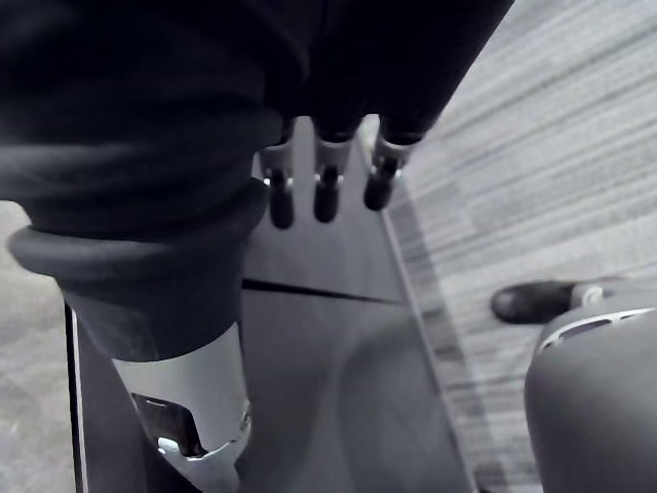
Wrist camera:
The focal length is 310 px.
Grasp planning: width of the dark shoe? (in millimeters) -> 64
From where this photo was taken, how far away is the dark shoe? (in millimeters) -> 499
